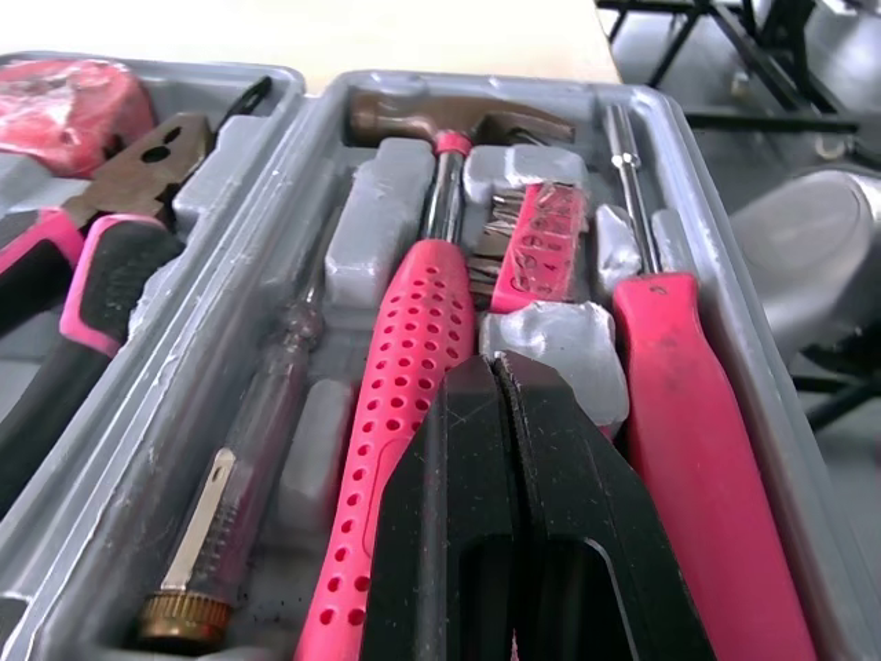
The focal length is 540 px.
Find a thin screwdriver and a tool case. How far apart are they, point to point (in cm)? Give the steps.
Thin screwdriver: pixel (690, 450), depth: about 9.2 cm
Tool case: pixel (90, 530), depth: about 7.7 cm
Offset in the image plane: about 9.4 cm
Depth offset = 9.2 - 7.7 = 1.5 cm
Total distance = sqrt(offset in the image plane^2 + depth offset^2) = sqrt(9.4^2 + 1.5^2) = 9.5 cm
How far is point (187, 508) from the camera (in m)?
0.09
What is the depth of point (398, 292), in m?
0.11
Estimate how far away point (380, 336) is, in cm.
10.5
